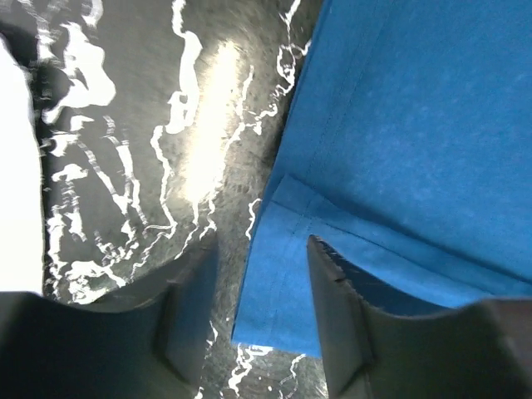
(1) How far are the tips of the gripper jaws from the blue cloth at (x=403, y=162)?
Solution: 8.6 cm
